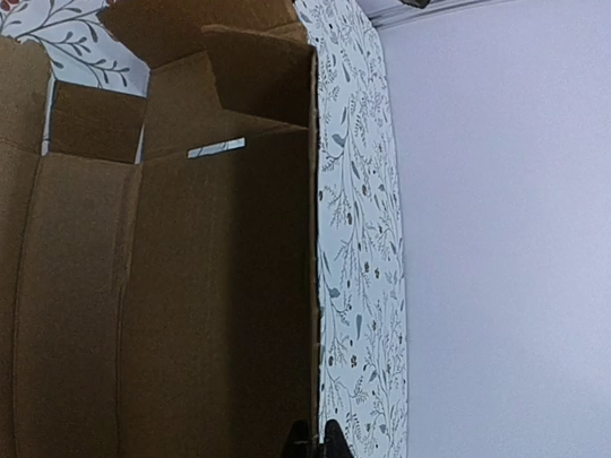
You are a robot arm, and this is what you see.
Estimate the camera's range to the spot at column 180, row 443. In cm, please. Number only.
14.4
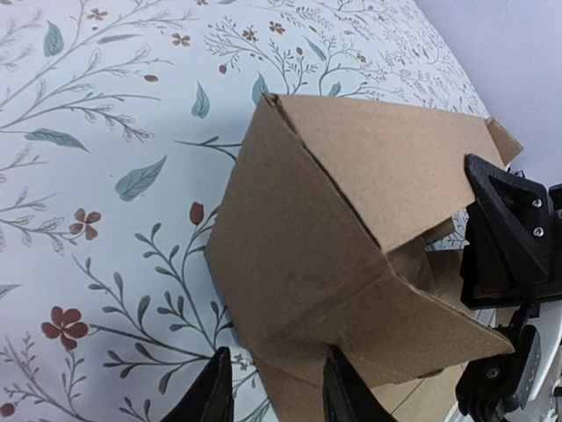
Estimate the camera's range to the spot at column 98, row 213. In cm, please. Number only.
11.9
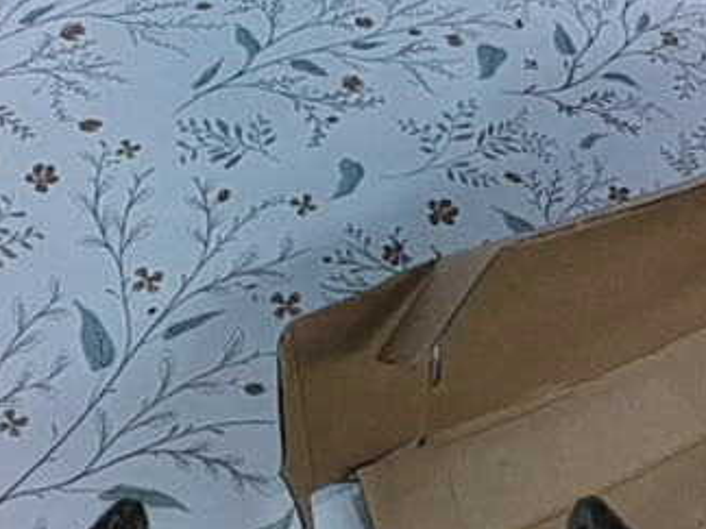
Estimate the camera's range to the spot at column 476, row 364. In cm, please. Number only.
26.7
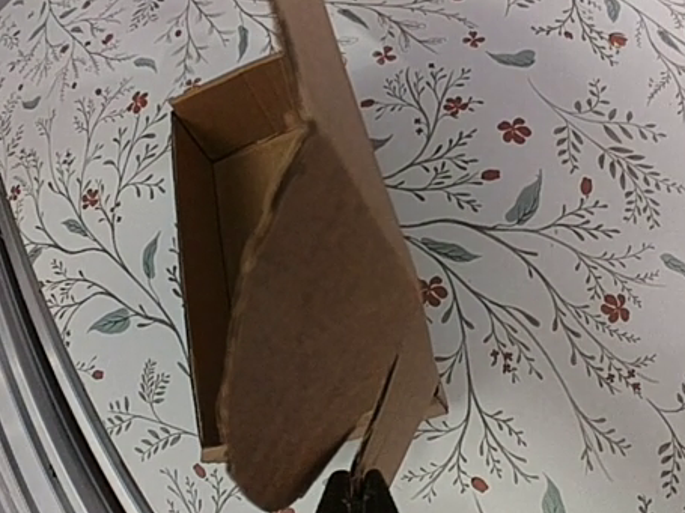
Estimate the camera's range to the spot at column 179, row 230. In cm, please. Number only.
23.8
